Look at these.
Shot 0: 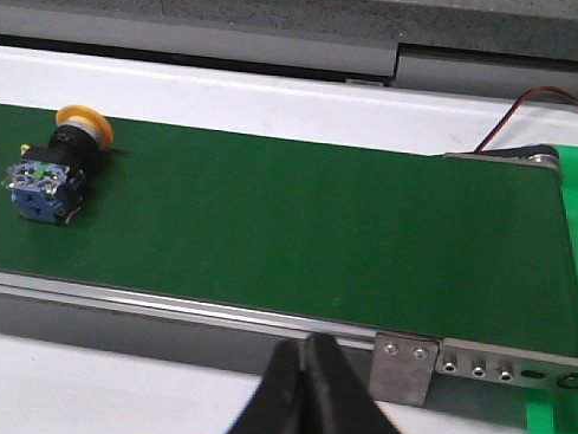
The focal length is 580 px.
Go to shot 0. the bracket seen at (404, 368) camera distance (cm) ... 32.0
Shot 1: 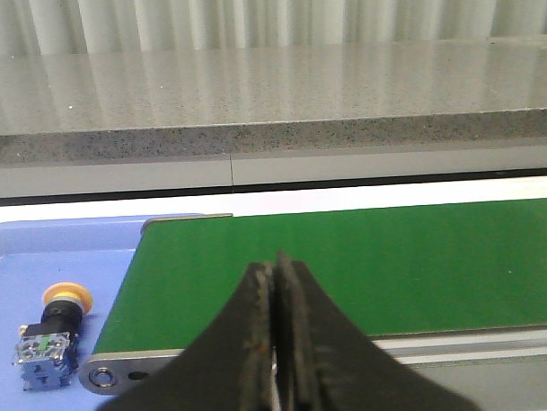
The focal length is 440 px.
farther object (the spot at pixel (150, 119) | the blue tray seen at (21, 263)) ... spot at pixel (150, 119)
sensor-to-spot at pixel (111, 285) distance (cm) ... 41.4
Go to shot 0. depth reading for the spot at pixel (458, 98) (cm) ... 56.5
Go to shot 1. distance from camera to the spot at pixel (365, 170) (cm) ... 58.2
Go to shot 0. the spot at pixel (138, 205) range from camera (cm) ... 37.1
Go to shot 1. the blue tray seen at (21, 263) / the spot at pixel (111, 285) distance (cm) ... 11.0
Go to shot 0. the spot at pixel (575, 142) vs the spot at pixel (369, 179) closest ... spot at pixel (369, 179)
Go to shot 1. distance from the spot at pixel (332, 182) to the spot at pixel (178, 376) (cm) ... 53.4
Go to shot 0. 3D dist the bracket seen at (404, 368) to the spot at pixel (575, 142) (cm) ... 31.3
